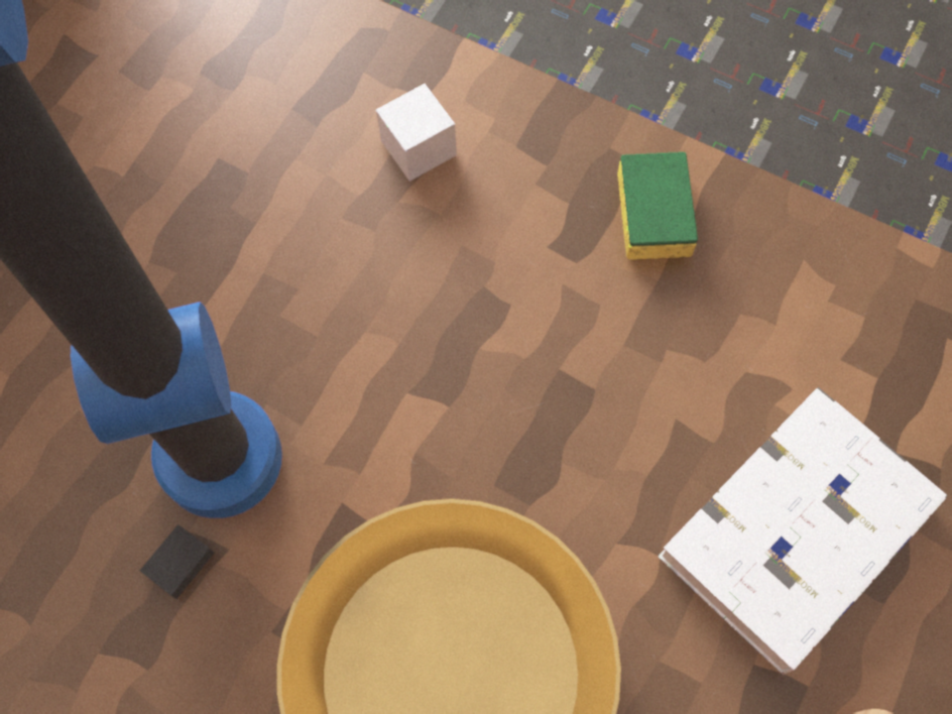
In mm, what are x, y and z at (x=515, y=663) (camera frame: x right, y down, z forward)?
(29, 225, 819)

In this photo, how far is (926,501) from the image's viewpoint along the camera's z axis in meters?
0.831

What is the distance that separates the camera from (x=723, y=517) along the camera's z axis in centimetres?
82.9

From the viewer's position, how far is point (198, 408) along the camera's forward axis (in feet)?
2.262

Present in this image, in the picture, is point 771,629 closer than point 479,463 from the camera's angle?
Yes

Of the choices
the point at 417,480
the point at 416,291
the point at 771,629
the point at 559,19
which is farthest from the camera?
the point at 559,19

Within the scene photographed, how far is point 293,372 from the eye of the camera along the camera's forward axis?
0.913 m

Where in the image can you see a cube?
(416, 132)

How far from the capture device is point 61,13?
105.4 centimetres

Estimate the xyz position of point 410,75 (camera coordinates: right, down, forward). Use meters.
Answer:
(-0.060, -0.257, 1.021)

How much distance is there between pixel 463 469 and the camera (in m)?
0.880

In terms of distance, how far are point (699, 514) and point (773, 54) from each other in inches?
61.15

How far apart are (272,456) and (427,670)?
7.81 inches

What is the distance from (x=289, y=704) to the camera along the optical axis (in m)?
0.777

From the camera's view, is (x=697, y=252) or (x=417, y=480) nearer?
(x=417, y=480)

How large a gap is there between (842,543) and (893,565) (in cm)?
5.7

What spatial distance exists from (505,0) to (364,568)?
5.356ft

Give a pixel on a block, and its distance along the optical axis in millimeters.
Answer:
[177,561], 840 millimeters

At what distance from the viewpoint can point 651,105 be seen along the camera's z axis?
211.5 cm
